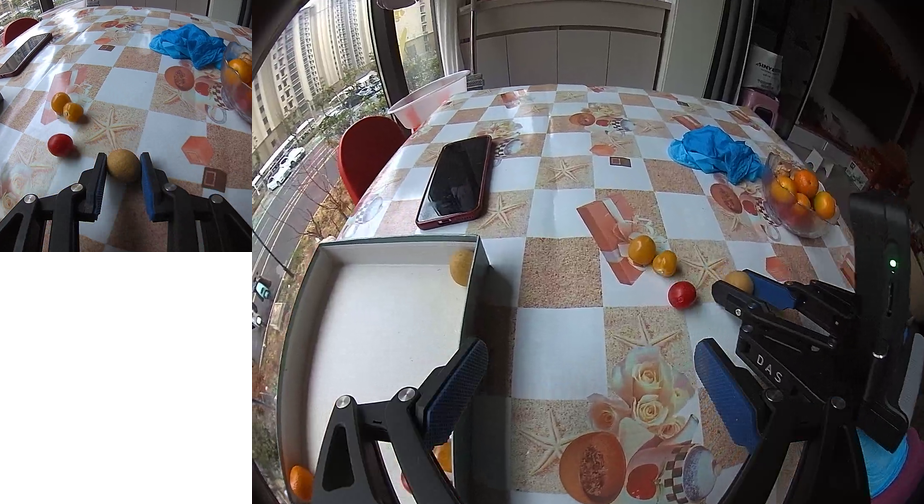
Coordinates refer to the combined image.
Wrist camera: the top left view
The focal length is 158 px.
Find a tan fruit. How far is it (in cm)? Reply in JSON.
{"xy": [124, 169], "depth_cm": 10.6}
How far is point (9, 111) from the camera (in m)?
0.180
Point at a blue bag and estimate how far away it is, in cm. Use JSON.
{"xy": [188, 46], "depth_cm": 19.6}
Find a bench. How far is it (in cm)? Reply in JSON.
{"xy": [177, 148], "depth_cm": 13.5}
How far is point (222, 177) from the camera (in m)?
0.114
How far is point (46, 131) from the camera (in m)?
0.156
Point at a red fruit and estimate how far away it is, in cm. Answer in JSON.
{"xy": [60, 145], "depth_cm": 12.7}
